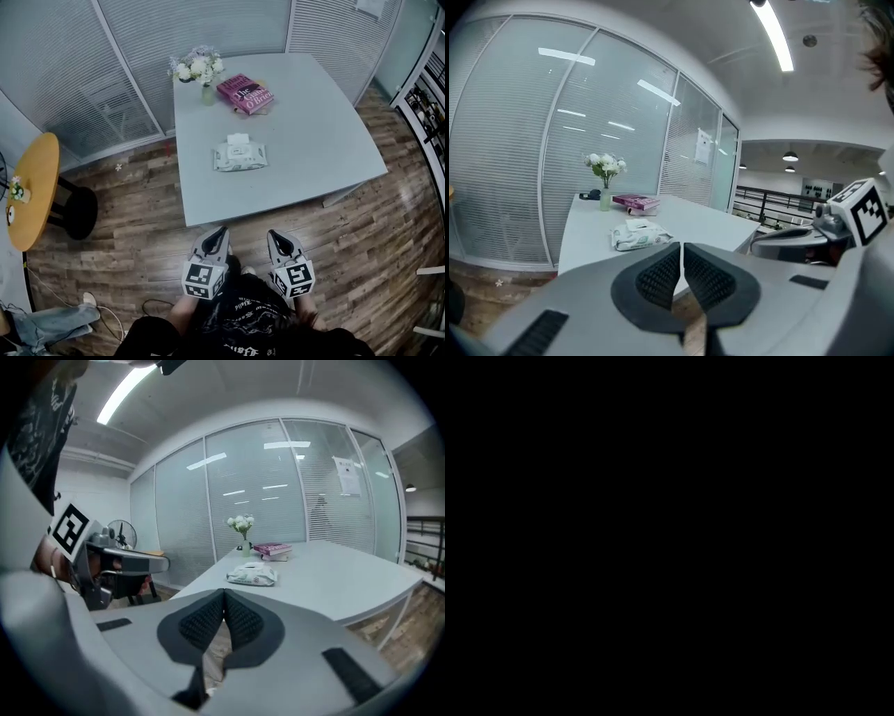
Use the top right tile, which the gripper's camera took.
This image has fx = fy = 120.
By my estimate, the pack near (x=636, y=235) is 0.3 m from the camera.
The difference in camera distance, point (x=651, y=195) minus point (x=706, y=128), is -0.5 m.
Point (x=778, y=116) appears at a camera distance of 2.0 m.
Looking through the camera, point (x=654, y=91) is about 1.2 m away.
